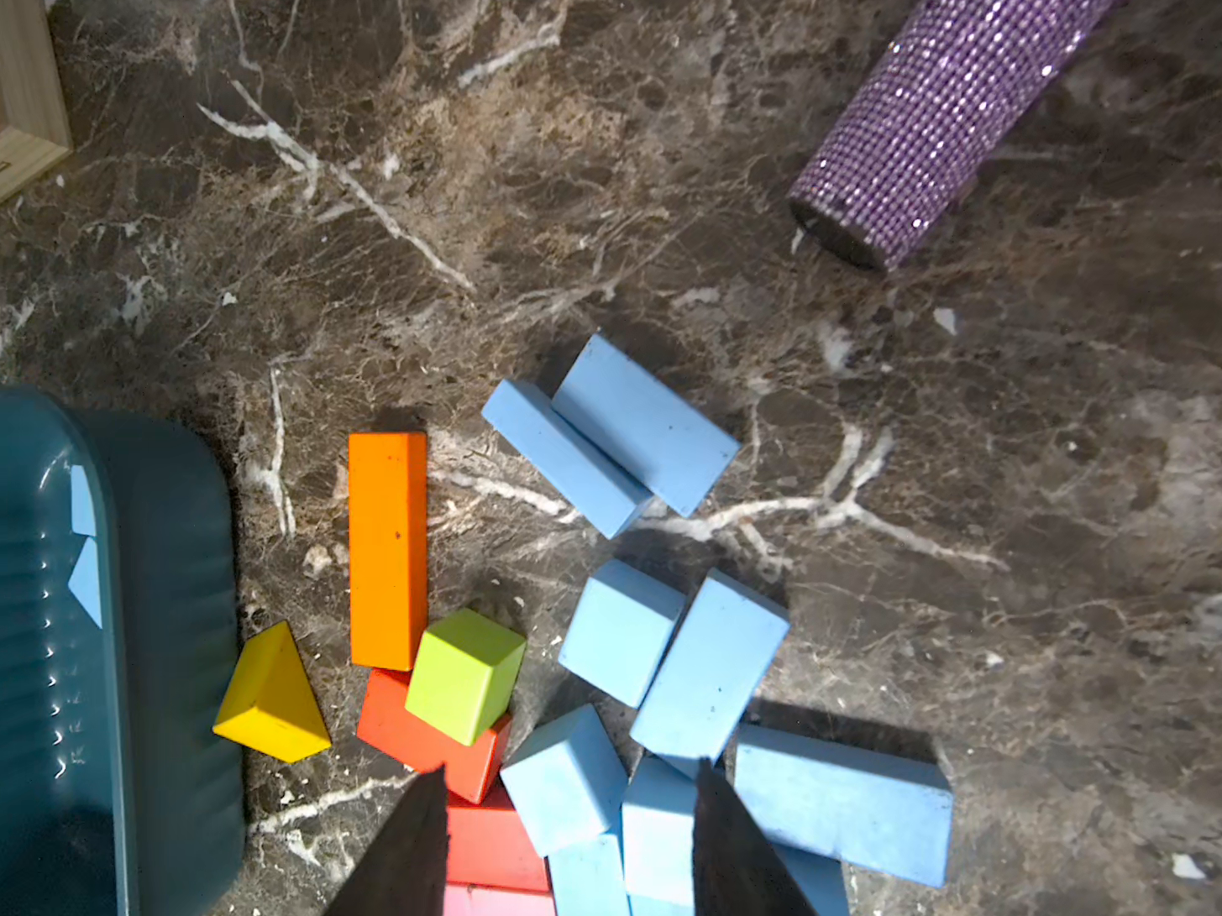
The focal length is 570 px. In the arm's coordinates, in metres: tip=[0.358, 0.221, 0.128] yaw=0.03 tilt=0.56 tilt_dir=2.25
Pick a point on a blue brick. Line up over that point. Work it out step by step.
Blue brick: pixel (631, 609)
Going straight down, the gripper lands at: (666, 640)
Gap right in the picture ~ -0.012 m
Gap up in the picture ~ 0.008 m
Picture right, in the arm's axes = (cos(yaw), sin(yaw)) = (cos(0.03), sin(0.03)) = (1.000, 0.030)
Picture up, in the arm's axes = (-sin(yaw), cos(yaw)) = (-0.030, 1.000)
Move = gap right * picture right + gap up * picture up = -0.012 * (1.000, 0.030) + 0.008 * (-0.030, 1.000) = (-0.012, 0.008) m
New position = tip + move = (0.358, 0.221) + (-0.012, 0.008) = (0.346, 0.229) m
Distance to move = sqrt((-0.012)**2 + 0.008**2) = 0.014 m
Lined up to begin with (within 0.02 m)? 0.014 < 0.02, so yes
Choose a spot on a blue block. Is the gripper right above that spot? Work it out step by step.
Blue block: pixel (625, 410)
Going straight down, the gripper lands at: (666, 640)
Gap right in the picture ~ -0.017 m
Gap up in the picture ~ 0.068 m
Picture right, in the arm's axes = (cos(yaw), sin(yaw)) = (cos(0.03), sin(0.03)) = (1.000, 0.030)
Picture up, in the arm's axes = (-sin(yaw), cos(yaw)) = (-0.030, 1.000)
Move = gap right * picture right + gap up * picture up = -0.017 * (1.000, 0.030) + 0.068 * (-0.030, 1.000) = (-0.019, 0.067) m
New position = tip + move = (0.358, 0.221) + (-0.019, 0.067) = (0.339, 0.288) m
Distance to move = sqrt((-0.019)**2 + 0.067**2) = 0.070 m
Lined up (within 0.02 m)? 0.070 >= 0.02, so no
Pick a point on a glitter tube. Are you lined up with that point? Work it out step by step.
Glitter tube: pixel (1005, 14)
Going straight down, the gripper lands at: (666, 640)
Gap right in the picture ~ 0.081 m
Gap up in the picture ~ 0.151 m
Picture right, in the arm's axes = (cos(yaw), sin(yaw)) = (cos(0.03), sin(0.03)) = (1.000, 0.030)
Picture up, in the arm's axes = (-sin(yaw), cos(yaw)) = (-0.030, 1.000)
Move = gap right * picture right + gap up * picture up = 0.081 * (1.000, 0.030) + 0.151 * (-0.030, 1.000) = (0.076, 0.153) m
New position = tip + move = (0.358, 0.221) + (0.076, 0.153) = (0.434, 0.374) m
Distance to move = sqrt(0.076**2 + 0.153**2) = 0.171 m
Lined up (within 0.02 m)? 0.171 >= 0.02, so no
